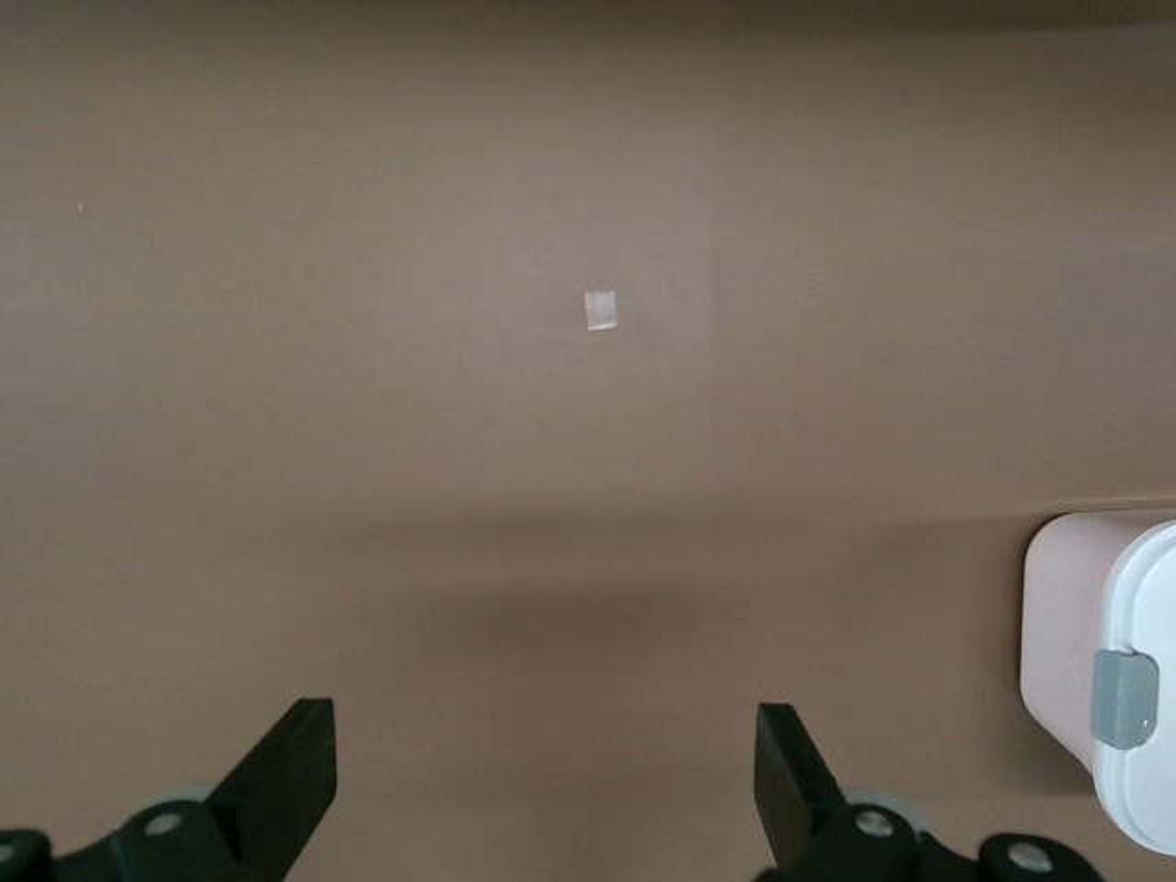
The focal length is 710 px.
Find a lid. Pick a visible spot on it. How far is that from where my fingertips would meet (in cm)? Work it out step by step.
Where the fingertips would meet: at (549, 718), depth ≈ 16.4 cm
Lid: at (1132, 715), depth ≈ 47.4 cm
Forward = object depth − fingertip depth = 47.4 − 16.4 = 31.0 cm
Right of the fingertips ≈ 37.2 cm
Down from the fingertips ≈ 11.7 cm
Distance = √(forward² + right² + down²) = √(31.0² + 37.2² + 11.7²) = 49.8 cm
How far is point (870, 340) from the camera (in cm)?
58.7
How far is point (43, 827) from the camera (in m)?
0.617
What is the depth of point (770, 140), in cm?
56.5
